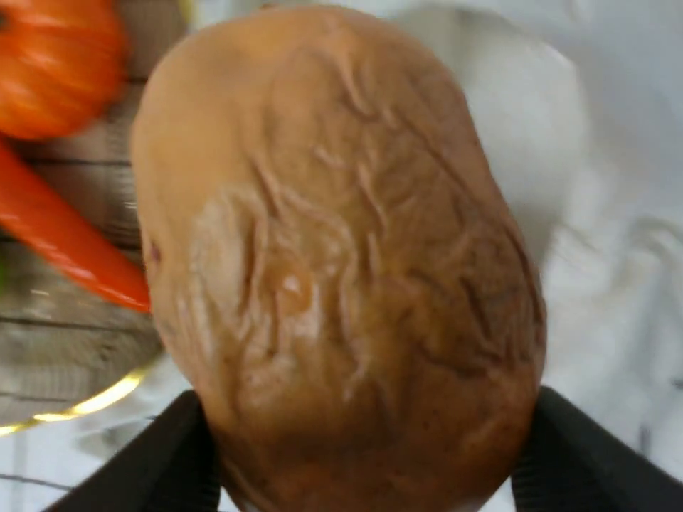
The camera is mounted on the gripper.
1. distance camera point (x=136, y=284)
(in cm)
28.3
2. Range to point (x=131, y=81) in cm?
29.3
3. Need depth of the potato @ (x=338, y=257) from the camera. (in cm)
8.6
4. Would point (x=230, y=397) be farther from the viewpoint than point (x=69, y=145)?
No
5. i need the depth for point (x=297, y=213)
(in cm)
8.7
